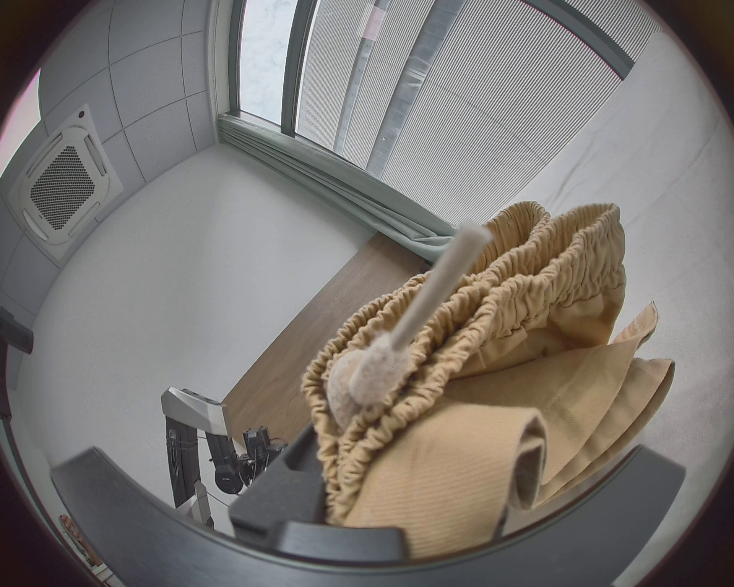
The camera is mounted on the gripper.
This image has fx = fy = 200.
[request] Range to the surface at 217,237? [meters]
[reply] 1.106
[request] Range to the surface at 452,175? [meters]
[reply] 0.919
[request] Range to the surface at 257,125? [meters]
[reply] 1.228
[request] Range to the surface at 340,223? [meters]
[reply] 1.364
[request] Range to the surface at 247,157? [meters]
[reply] 1.498
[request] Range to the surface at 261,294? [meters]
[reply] 1.020
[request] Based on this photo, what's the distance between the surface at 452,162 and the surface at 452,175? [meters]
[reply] 0.067
